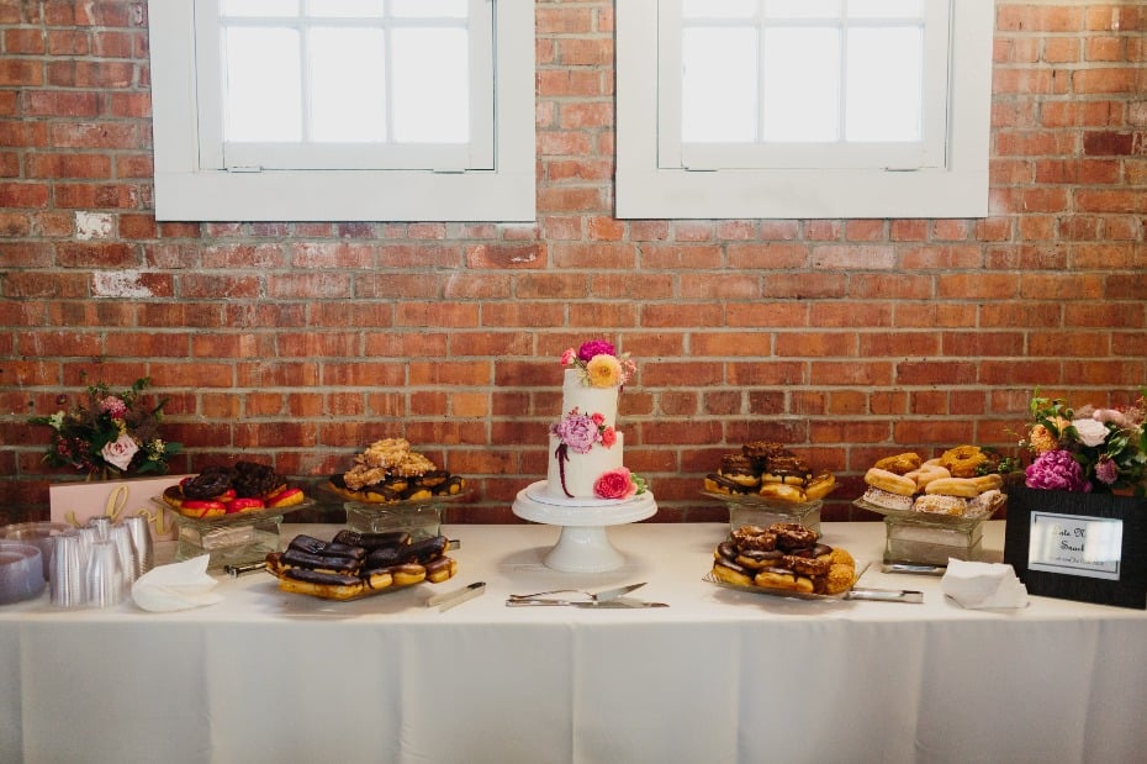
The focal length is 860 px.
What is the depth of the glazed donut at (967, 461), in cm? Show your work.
Opposite edges: (939, 459), (989, 464)
True size ≈ 12.9 cm
Apparent size = √((989 − 939)² + (464 − 459)²) = 50 px
Depth = focal length × true size / apparent size = 860 × 12.9 / 50 = 221.9 cm
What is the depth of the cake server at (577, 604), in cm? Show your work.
Opposite edges: (505, 602), (667, 604)
True size ≈ 34.9 cm
Apparent size = √((667 − 505)² + (604 − 602)²) = 162 px
Depth = focal length × true size / apparent size = 860 × 34.9 / 162 = 185.3 cm
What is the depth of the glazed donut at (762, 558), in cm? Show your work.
Opposite edges: (735, 560), (782, 559)
True size ≈ 10.4 cm
Apparent size = √((782 − 735)² + (560 − 559)²) = 47 px
Depth = focal length × true size / apparent size = 860 × 10.4 / 47 = 190.3 cm
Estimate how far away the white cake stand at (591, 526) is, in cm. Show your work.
Opposite edges: (513, 501), (656, 513)
True size ≈ 34.7 cm
Apparent size = √((656 − 513)² + (513 − 501)²) = 144 px
Depth = focal length × true size / apparent size = 860 × 34.7 / 144 = 207.2 cm
